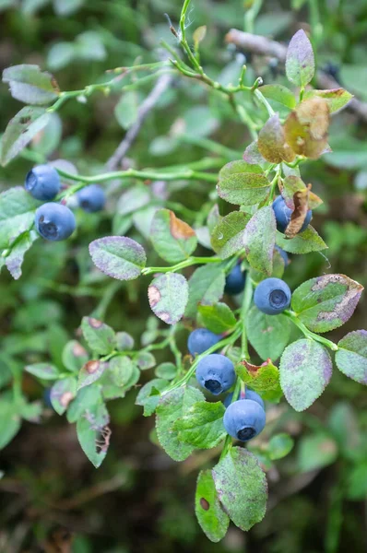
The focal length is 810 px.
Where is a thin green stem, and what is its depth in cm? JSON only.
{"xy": [310, 333], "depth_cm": 15.8}
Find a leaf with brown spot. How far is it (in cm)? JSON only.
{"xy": [325, 301], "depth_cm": 15.9}
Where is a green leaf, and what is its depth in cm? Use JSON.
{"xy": [241, 488], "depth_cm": 14.8}
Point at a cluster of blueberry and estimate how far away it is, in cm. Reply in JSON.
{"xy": [53, 211], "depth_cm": 17.3}
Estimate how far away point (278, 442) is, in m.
0.195
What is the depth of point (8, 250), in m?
0.174
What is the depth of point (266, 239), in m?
0.149
